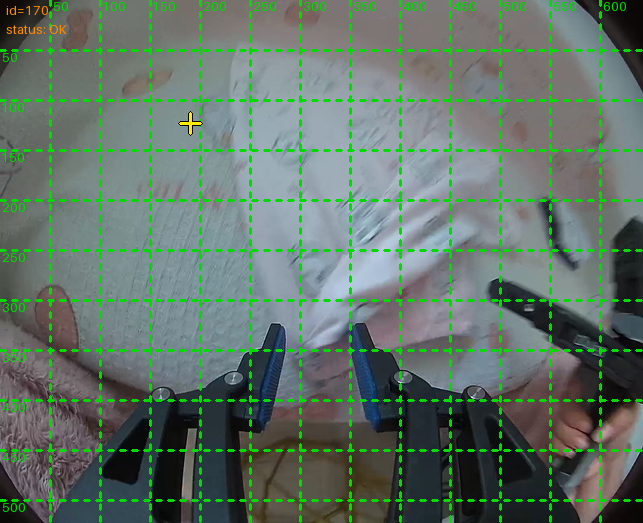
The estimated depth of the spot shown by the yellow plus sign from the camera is 18.4 cm.
